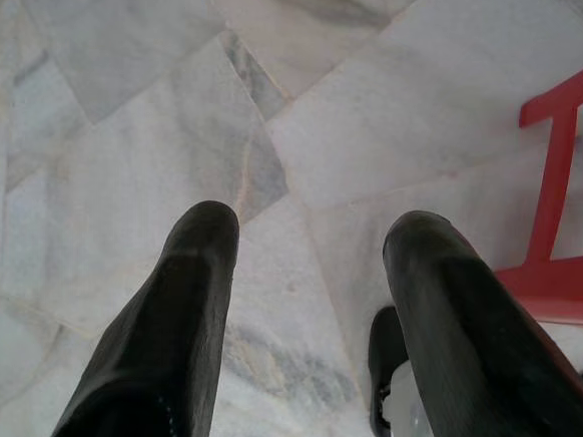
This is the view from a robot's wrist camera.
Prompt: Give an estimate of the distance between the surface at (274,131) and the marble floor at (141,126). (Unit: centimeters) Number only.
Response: 26.3

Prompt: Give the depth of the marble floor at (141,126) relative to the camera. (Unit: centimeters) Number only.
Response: 76.4

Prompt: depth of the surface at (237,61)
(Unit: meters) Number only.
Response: 0.742

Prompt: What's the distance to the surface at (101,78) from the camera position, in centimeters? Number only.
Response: 80.3

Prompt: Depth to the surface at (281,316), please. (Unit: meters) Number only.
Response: 0.665

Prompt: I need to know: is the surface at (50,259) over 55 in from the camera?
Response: no

